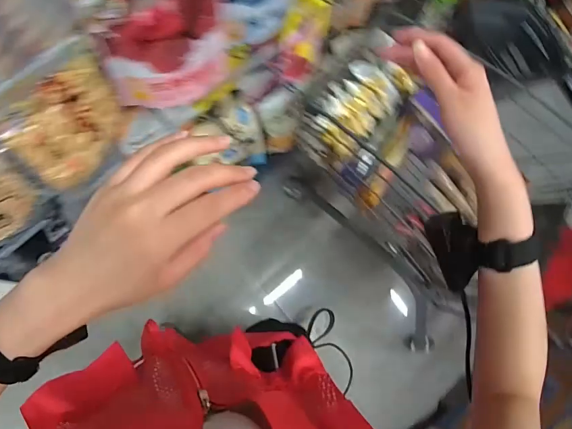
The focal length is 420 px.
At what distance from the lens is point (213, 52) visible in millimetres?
547

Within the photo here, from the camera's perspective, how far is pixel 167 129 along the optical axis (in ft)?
2.09

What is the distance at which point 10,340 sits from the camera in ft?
0.72

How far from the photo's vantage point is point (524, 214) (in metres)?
0.30

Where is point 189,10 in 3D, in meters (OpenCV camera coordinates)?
(-0.100, -0.236, 0.431)

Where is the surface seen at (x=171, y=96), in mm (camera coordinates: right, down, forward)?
(-159, -170, 565)

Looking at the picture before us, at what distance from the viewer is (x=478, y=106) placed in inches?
11.51

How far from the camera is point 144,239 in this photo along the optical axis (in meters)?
0.22

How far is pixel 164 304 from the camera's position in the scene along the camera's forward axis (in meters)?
1.28

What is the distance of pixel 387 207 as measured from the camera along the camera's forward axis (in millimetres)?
958

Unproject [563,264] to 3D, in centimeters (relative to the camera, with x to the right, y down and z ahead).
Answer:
(64.4, 10.0, 78.8)

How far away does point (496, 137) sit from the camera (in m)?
0.29
